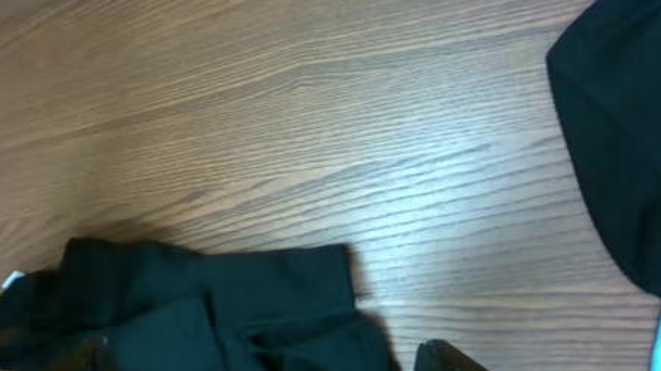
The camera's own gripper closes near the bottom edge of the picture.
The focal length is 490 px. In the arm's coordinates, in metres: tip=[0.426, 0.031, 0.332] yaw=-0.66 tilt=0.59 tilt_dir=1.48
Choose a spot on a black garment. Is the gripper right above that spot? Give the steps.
Black garment: at (621, 57)
Spot straight below the gripper: (399, 251)
Error right in the picture ≈ 0.162 m
Error up in the picture ≈ 0.150 m
Picture right, in the arm's axes = (cos(yaw), sin(yaw)) = (cos(-0.66), sin(-0.66)) = (0.790, -0.613)
Picture up, in the arm's axes = (-sin(yaw), cos(yaw)) = (0.613, 0.790)
Move = error right * picture right + error up * picture up = 0.162 * (0.790, -0.613) + 0.150 * (0.613, 0.790) = (0.220, 0.019) m
New position = tip + move = (0.426, 0.031) + (0.220, 0.019) = (0.646, 0.050) m
Length of the move = sqrt(0.220^2 + 0.019^2) = 0.221 m
Lined up (within 0.02 m)? 0.221 >= 0.02, so no
